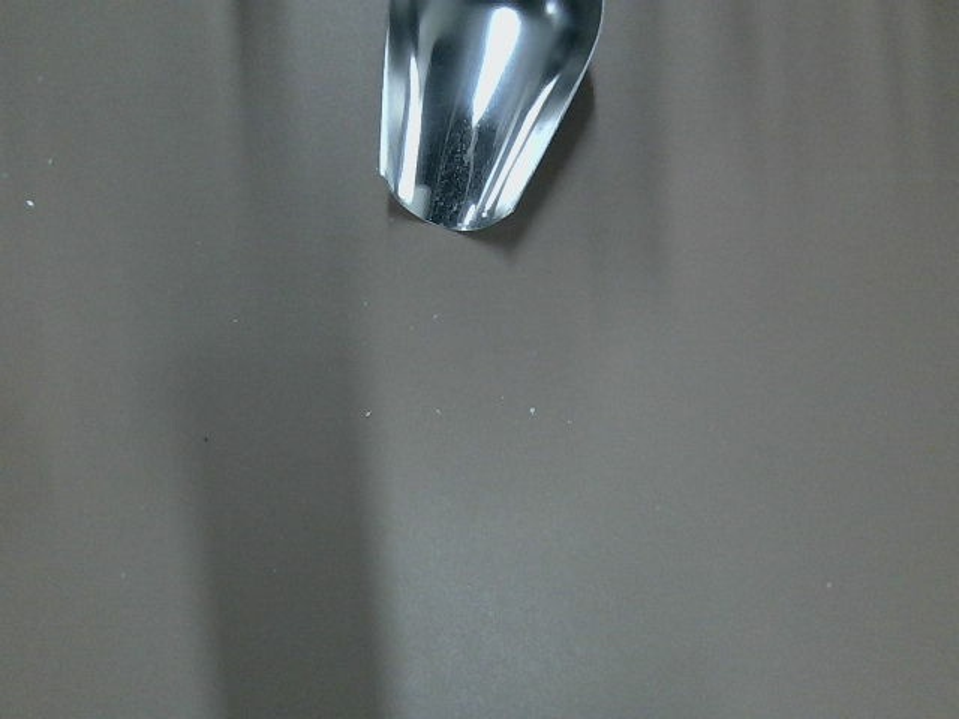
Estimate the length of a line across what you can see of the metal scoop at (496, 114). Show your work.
Actual size ≈ 8.5 cm
Edges: (381, 110), (564, 117)
Size in pixels = √((564 − 381)² + (117 − 110)²) = 183 px
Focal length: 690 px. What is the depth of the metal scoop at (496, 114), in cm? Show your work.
Depth = focal length × actual size / size in pixels = 690 × 8.5 / 183 = 32.0 cm
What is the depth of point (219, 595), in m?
0.354
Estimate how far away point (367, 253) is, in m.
0.351
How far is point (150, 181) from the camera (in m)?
0.350
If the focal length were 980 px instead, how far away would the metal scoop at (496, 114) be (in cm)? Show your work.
Depth = focal length × actual size / size in pixels = 980 × 8.5 / 183 = 45.5 cm
